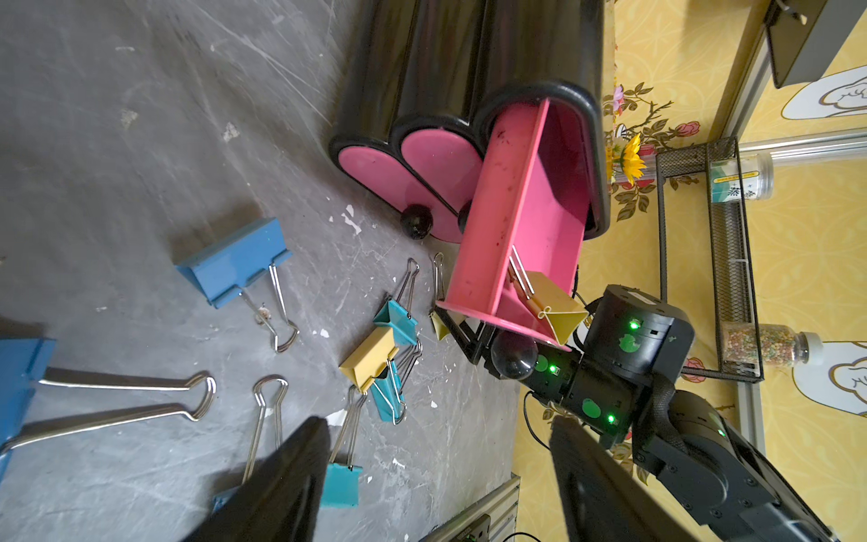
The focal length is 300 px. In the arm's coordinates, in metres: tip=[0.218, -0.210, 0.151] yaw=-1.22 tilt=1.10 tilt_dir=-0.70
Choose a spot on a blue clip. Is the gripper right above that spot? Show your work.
Blue clip: pixel (236, 260)
Going straight down, the gripper lands at: (213, 358)
Error right in the picture: about 0.005 m
Error up in the picture: about 0.051 m
Picture right, in the arm's axes = (cos(yaw), sin(yaw)) = (cos(-1.22), sin(-1.22)) = (0.344, -0.939)
Picture up, in the arm's axes = (-sin(yaw), cos(yaw)) = (0.939, 0.344)
Move = error right * picture right + error up * picture up = 0.005 * (0.344, -0.939) + 0.051 * (0.939, 0.344) = (0.050, 0.013) m
Target = tip + move = (0.218, -0.210) + (0.050, 0.013) = (0.268, -0.197) m
Length of the move = sqrt(0.050^2 + 0.013^2) = 0.052 m
Lined up (within 0.02 m)? 0.052 >= 0.02, so no
